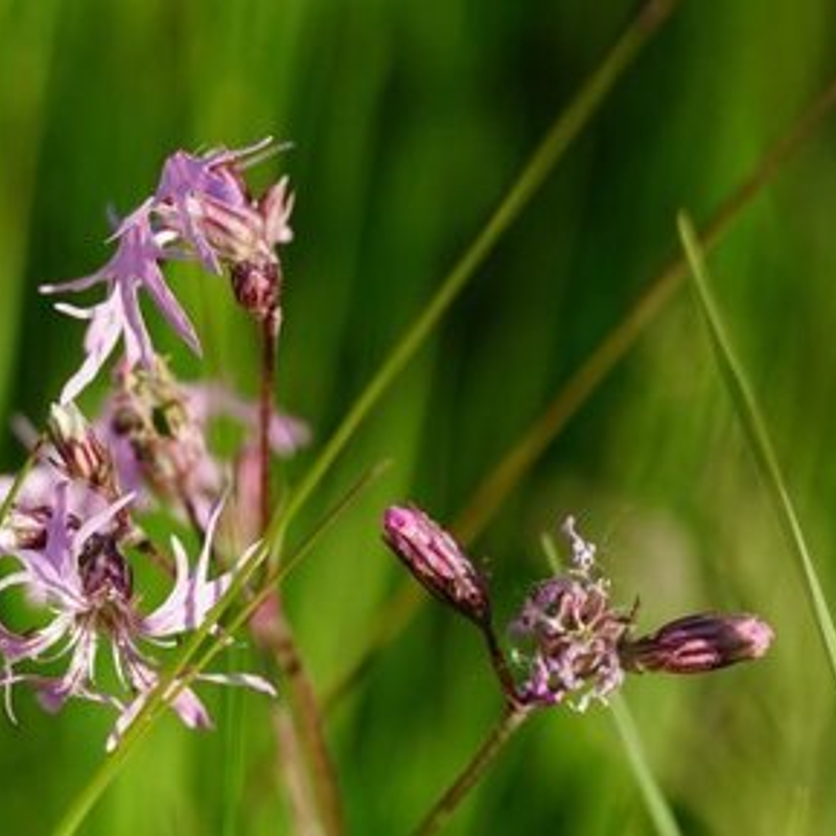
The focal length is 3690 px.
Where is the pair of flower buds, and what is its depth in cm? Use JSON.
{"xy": [568, 623], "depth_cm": 33.9}
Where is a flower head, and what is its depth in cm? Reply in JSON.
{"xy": [94, 620], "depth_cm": 34.7}
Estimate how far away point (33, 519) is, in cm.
34.7
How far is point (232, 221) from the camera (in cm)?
34.6
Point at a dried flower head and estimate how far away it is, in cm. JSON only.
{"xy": [571, 634], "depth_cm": 33.7}
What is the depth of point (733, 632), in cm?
33.9
